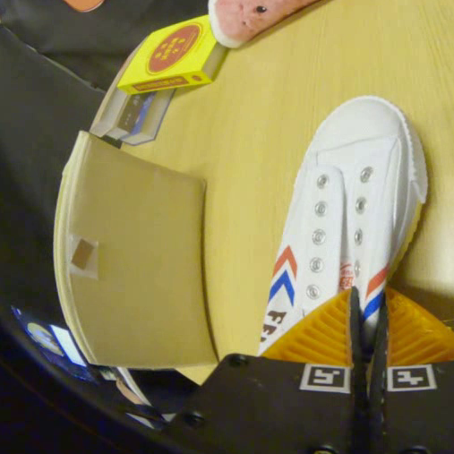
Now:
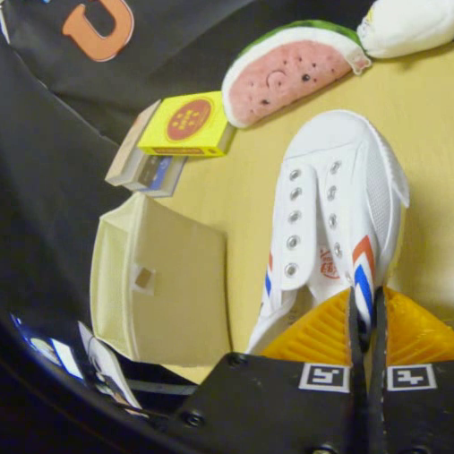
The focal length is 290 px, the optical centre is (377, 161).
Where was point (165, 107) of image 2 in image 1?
[150, 41]
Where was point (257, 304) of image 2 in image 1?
[240, 281]
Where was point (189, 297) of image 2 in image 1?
[150, 274]
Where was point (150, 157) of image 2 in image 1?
[132, 97]
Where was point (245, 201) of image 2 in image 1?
[230, 135]
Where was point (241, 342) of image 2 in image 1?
[224, 331]
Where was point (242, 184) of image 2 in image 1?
[228, 114]
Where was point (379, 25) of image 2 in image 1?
out of view
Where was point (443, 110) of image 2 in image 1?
out of view
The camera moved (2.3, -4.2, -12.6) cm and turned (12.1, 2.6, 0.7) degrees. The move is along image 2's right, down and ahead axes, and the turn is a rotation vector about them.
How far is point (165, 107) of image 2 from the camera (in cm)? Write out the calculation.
In image 1: (150, 41)
Lens distortion: too large to triangulate
Depth by eye ≈ 58.0 cm
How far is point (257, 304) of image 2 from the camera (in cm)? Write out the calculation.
In image 1: (240, 281)
Lens distortion: too large to triangulate
Depth by eye ≈ 31.8 cm
